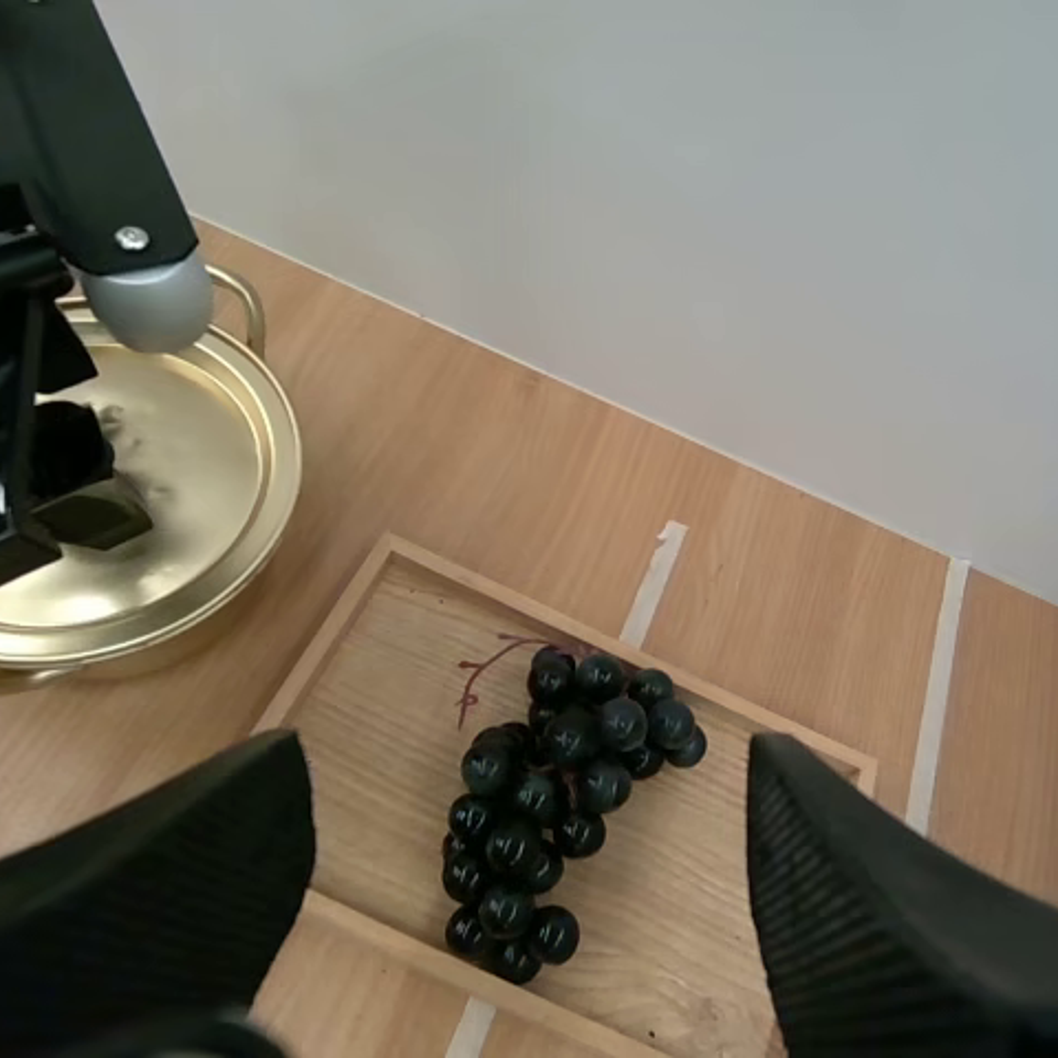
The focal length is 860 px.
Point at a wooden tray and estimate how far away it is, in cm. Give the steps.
Pixel: (666, 979)
Endpoints: (467, 988), (625, 646)
Apparent size = sqrt((625 - 467)^2 + (988 - 646)^2) = 377 px
True size ≈ 15.7 cm
Distance = focal length * true size / apparent size = 860 * 15.7 / 377 = 35.8 cm
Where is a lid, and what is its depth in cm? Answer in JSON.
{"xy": [195, 419], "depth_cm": 36.4}
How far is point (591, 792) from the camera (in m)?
0.330
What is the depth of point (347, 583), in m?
0.417
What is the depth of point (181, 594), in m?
0.325
